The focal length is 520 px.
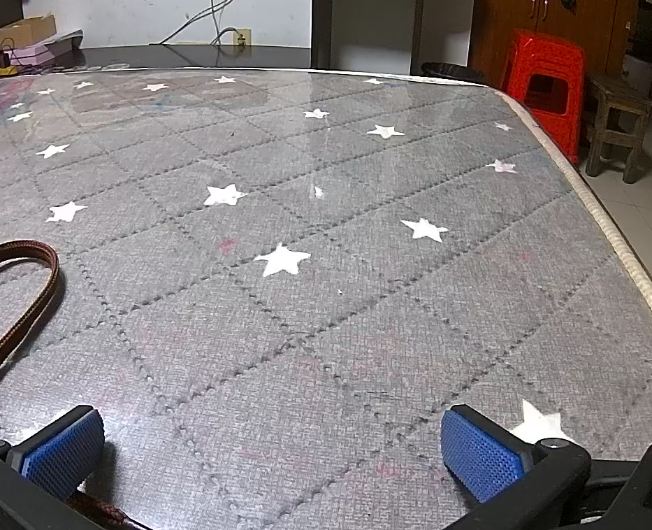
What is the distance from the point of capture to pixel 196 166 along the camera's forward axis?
0.31m

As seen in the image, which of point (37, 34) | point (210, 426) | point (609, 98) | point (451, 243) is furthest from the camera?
point (37, 34)

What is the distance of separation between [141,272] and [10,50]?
242.2cm

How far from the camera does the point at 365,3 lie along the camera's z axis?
6.310 feet

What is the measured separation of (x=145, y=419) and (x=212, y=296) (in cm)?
6.5

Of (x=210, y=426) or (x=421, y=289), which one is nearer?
(x=210, y=426)

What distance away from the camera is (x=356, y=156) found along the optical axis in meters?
0.33

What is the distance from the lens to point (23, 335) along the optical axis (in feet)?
0.56

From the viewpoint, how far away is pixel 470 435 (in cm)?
11.1

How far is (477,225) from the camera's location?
0.886 ft

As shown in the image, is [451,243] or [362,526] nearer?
[362,526]

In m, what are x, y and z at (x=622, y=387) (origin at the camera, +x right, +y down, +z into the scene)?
(0.120, 0.047, 0.180)

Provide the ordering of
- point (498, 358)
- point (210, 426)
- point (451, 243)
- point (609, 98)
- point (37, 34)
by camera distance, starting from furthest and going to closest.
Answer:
point (37, 34) > point (609, 98) > point (451, 243) > point (498, 358) > point (210, 426)

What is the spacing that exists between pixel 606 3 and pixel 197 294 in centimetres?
244.7

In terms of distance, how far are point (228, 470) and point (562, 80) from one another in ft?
6.97

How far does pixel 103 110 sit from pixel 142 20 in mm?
2172

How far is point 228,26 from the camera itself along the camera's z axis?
7.124 ft

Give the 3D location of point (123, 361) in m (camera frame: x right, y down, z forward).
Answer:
(-0.072, 0.034, 0.173)

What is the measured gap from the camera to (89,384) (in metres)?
0.16

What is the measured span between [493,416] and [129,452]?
0.392 ft

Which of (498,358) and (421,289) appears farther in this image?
(421,289)

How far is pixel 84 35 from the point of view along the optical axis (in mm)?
2229

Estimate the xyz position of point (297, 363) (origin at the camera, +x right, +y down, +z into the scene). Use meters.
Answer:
(-0.010, 0.034, 0.180)
